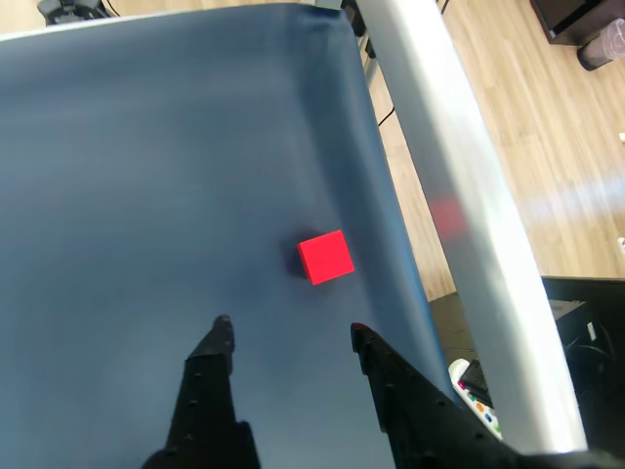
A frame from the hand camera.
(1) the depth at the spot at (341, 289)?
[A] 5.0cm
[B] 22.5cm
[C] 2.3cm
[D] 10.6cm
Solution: [B]
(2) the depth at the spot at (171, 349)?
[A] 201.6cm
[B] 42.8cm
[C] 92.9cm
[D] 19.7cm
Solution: [D]
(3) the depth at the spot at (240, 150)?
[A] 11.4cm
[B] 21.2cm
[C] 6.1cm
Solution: [B]
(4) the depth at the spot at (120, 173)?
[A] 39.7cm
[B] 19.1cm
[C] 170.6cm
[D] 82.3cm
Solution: [B]
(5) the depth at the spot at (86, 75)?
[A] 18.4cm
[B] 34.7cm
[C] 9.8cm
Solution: [A]
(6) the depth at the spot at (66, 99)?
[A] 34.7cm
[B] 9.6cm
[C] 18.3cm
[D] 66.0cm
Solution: [C]
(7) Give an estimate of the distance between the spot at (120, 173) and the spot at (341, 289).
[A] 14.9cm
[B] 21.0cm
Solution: [B]
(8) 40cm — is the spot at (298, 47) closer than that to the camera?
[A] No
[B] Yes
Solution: [B]
